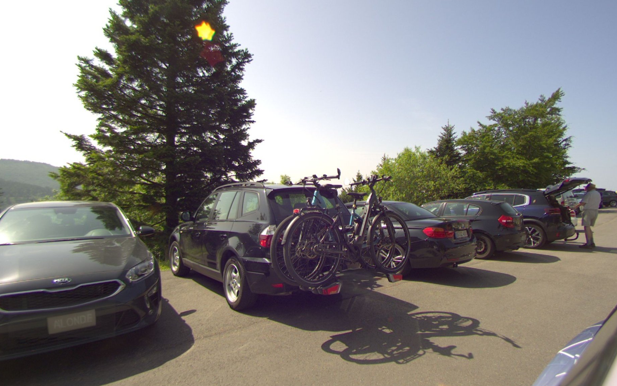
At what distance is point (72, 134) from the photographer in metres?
9.83

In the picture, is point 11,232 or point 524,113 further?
point 524,113

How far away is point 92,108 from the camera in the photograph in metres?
11.2

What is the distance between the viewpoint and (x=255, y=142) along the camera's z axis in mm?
12235

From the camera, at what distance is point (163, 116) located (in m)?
11.1

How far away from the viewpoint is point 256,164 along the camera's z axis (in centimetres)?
1205

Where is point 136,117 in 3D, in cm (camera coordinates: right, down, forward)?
(-651, -273, 1245)

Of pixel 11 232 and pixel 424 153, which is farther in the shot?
pixel 424 153

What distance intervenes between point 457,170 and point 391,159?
5502 millimetres

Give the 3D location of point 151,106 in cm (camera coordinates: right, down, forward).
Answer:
(-529, -279, 1105)

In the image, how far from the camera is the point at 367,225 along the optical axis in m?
4.26

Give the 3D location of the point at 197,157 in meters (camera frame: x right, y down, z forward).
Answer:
(-3.12, -0.96, 9.30)

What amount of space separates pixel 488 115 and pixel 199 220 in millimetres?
30252

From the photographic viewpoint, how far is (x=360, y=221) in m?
4.12

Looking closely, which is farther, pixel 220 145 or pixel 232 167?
pixel 232 167

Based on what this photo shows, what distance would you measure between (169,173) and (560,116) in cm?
3846

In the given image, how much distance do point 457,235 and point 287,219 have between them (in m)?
3.66

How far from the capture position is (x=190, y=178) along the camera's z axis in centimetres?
997

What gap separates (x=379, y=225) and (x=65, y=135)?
1017 cm

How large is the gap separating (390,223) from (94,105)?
10041mm

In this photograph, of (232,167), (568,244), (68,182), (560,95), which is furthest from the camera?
(560,95)

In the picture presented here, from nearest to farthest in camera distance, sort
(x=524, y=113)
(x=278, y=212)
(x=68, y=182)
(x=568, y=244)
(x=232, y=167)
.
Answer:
(x=278, y=212), (x=68, y=182), (x=568, y=244), (x=232, y=167), (x=524, y=113)

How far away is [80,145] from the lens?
10150mm
